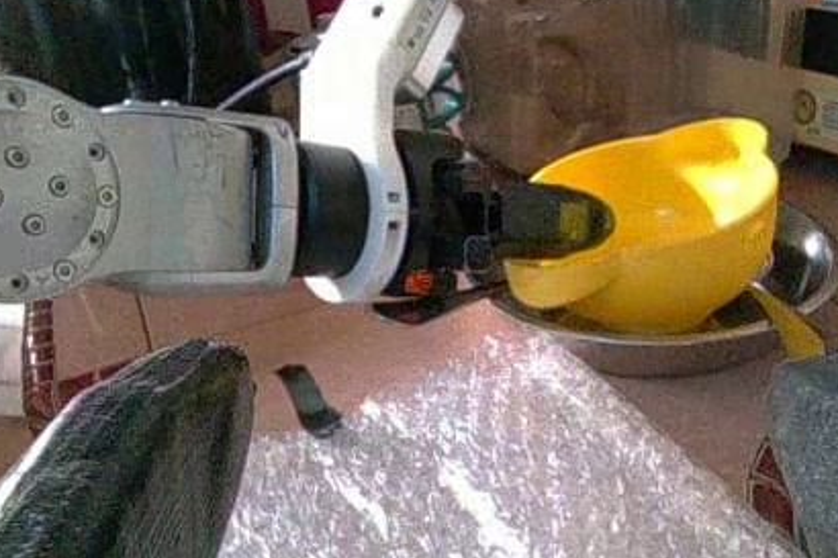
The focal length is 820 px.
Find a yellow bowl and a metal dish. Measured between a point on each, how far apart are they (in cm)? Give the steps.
Yellow bowl: at (687, 189), depth ≈ 37.4 cm
Metal dish: at (806, 274), depth ≈ 34.7 cm
Difference across the image ≈ 5.9 cm
Depth difference = 37.4 - 34.7 = 2.7 cm
Distance = sqrt(difference across the image^2 + depth difference^2) = sqrt(5.9^2 + 2.7^2) = 6.5 cm
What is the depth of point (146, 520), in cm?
7.0
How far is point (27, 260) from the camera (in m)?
0.208
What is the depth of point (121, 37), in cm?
44.7
